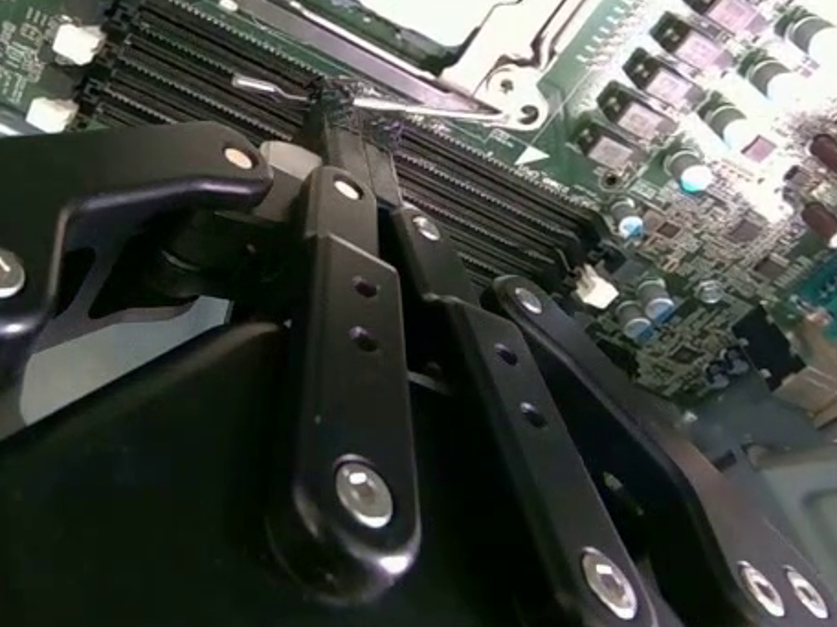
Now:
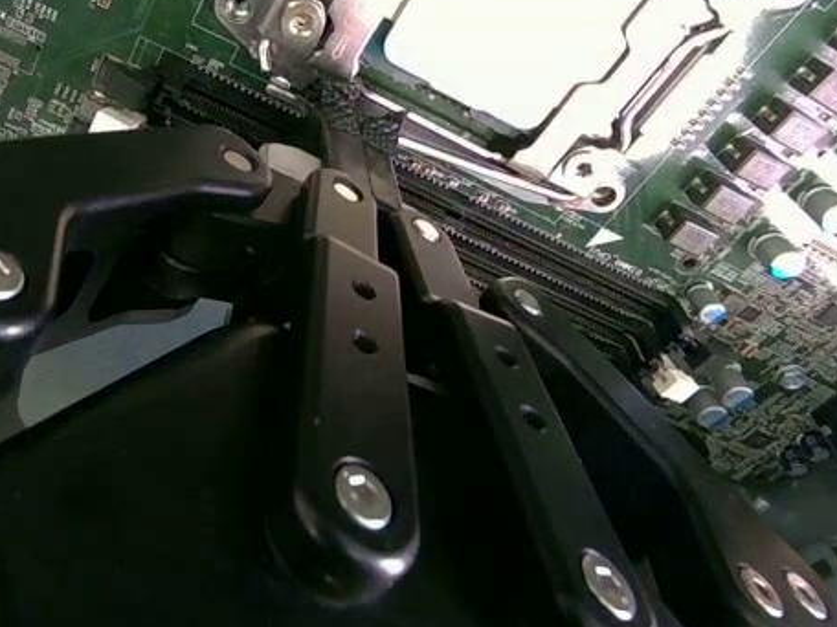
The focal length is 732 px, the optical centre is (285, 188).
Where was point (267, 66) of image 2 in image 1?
out of view
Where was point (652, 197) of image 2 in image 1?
[573, 116]
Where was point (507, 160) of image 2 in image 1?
[436, 78]
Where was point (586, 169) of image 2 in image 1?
[508, 86]
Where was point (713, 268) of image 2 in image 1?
[633, 185]
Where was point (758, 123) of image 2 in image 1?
[664, 44]
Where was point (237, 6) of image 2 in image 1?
out of view
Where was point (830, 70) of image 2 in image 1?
out of view
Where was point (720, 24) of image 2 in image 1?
out of view
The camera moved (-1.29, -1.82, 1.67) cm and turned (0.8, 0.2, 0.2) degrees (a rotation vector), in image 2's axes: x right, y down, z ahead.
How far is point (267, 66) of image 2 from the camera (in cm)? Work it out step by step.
In image 1: out of view, so can't triangulate
Depth ≈ 14.9 cm
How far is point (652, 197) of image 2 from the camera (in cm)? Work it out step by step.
In image 1: (573, 116)
Lens distortion: small
With the camera's turn undone = (573, 116) rotated by (-0.8, -0.2, -0.2) degrees = (569, 125)
Parallax in x = 569 - 652 = -83 px
Pixels from centre = 569 - 285 = 284 px
Depth = (focal length · move right - pixels from centre · move ahead) / parallax = (732 · (-1.29) - 284 · 1.67) / (-83) = (-944.28 - 474.28) / (-83) = -1418.56 / (-83) = 17.1 cm
